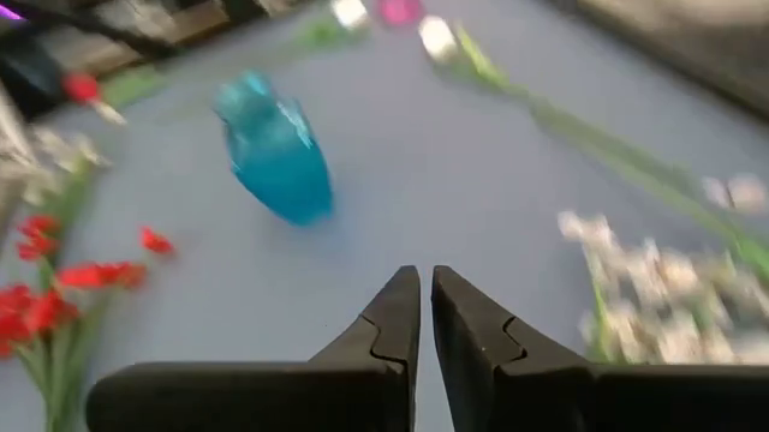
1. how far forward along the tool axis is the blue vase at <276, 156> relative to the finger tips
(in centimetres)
19.1 centimetres
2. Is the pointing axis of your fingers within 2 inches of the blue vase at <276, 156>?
Nope
